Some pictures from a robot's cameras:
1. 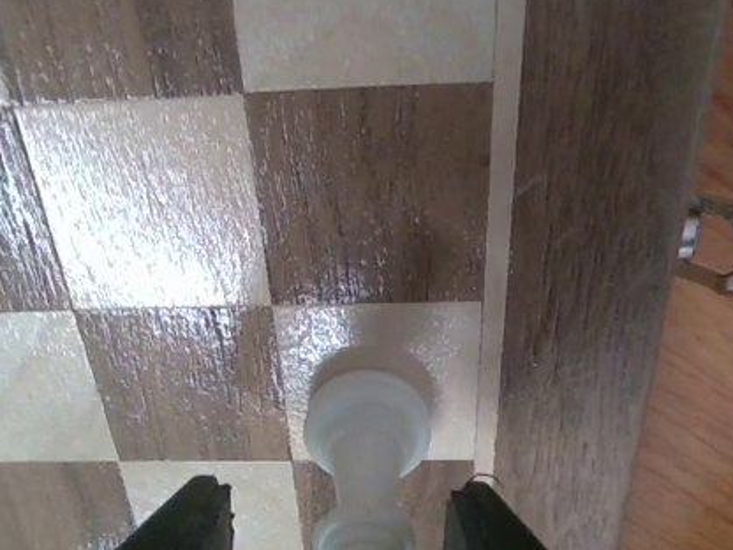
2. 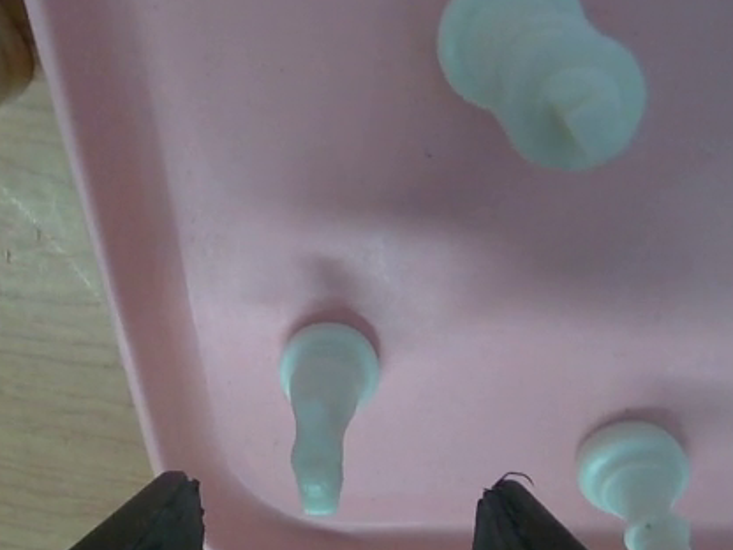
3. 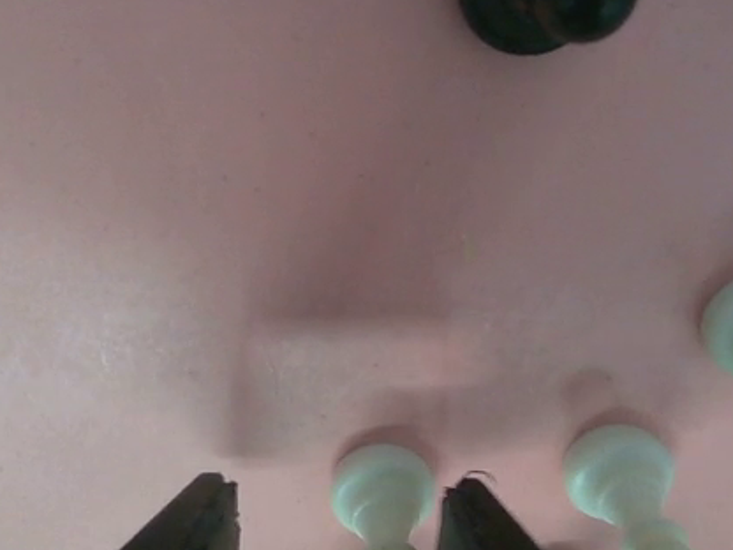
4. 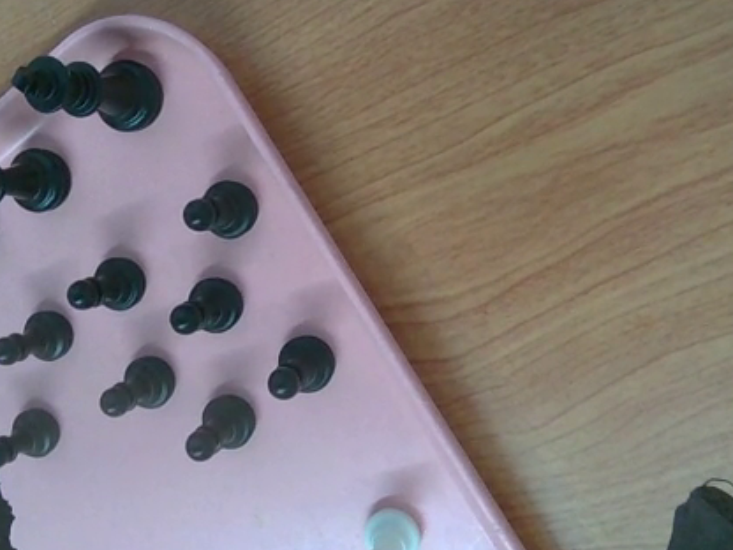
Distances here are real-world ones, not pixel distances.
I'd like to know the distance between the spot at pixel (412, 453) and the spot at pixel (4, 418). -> Approximately 13.7 centimeters.
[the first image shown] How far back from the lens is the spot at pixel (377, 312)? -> Approximately 9.8 centimeters.
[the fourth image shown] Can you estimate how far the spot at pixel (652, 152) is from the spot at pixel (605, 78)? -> Approximately 2.1 centimeters.
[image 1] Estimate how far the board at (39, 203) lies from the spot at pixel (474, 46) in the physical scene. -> Approximately 6.0 centimeters.
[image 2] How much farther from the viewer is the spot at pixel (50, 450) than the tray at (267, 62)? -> Approximately 4.1 centimeters.
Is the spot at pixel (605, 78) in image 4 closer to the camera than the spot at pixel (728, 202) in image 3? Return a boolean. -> False
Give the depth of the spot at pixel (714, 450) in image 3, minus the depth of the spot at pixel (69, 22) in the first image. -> 2.8 centimeters.
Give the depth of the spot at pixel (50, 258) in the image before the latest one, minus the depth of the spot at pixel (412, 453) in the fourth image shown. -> -10.2 centimeters.
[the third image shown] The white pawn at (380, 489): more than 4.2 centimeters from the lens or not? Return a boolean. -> True
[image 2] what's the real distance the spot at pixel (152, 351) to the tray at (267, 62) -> Approximately 5.2 centimeters.
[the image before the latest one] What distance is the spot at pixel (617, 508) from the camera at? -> Approximately 9.9 centimeters.
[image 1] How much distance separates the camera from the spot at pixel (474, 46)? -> Approximately 7.9 centimeters.
